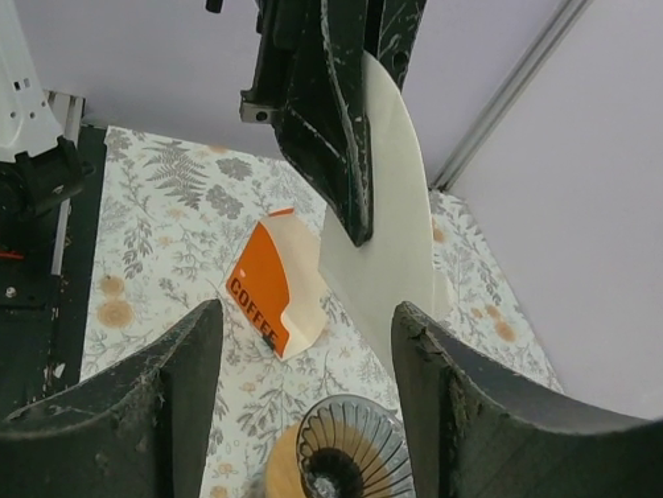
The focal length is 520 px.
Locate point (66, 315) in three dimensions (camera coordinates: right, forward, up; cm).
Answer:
(-29.8, 56.8, -7.4)

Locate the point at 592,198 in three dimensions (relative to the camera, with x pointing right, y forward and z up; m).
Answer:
(0.411, 0.827, 0.079)

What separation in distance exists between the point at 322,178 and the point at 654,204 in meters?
0.672

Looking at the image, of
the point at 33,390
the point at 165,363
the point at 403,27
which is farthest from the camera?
the point at 33,390

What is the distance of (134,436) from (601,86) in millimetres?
931

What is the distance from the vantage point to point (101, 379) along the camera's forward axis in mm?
89

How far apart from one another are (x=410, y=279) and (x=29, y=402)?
45.1 cm

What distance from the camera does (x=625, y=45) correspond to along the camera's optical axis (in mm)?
803

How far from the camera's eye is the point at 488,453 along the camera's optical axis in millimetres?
72

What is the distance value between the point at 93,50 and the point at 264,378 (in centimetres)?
55.1

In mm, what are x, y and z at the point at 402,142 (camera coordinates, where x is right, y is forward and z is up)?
(28, 208, 43)

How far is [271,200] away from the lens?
2.761 feet

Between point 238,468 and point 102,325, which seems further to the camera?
point 102,325

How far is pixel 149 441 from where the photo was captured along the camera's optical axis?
8.1cm

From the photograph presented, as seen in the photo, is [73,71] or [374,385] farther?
[73,71]

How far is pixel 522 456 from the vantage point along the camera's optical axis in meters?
0.060

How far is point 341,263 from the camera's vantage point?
24.7cm

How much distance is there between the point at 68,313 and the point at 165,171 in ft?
0.954

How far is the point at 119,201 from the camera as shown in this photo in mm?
704

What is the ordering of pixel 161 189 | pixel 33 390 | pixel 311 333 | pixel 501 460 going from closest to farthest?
pixel 501 460, pixel 33 390, pixel 311 333, pixel 161 189

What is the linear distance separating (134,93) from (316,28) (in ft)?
2.291

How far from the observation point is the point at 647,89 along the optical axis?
765mm

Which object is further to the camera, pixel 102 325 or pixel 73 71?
pixel 73 71
